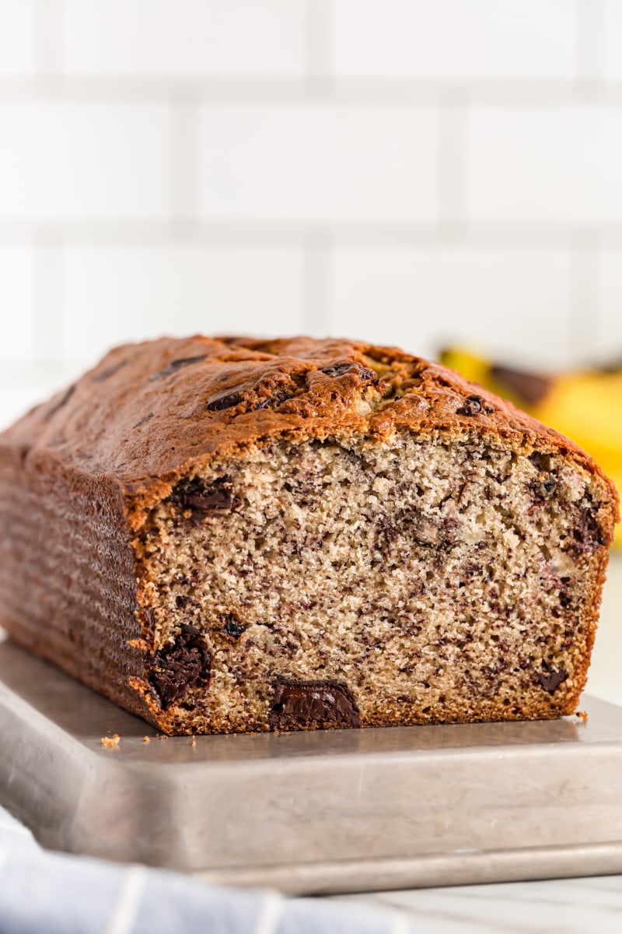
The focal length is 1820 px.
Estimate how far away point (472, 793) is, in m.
0.372
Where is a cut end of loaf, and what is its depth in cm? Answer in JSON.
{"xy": [372, 585], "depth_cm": 40.4}
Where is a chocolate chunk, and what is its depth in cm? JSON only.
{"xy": [312, 705], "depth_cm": 40.4}
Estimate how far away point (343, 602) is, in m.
0.403
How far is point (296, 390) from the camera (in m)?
0.403
